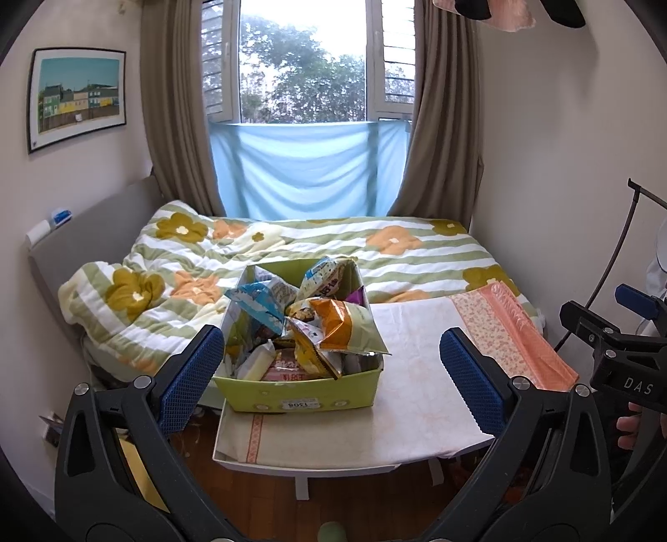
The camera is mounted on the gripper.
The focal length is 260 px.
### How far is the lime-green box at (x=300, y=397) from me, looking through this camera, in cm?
32.2 centimeters

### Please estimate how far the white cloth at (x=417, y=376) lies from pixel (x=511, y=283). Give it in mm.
782 millimeters

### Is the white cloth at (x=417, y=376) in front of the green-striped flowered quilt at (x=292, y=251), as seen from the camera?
yep

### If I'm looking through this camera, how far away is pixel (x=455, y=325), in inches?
21.4 inches

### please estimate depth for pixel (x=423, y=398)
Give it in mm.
382 millimeters

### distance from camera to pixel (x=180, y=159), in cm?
131.4 centimeters

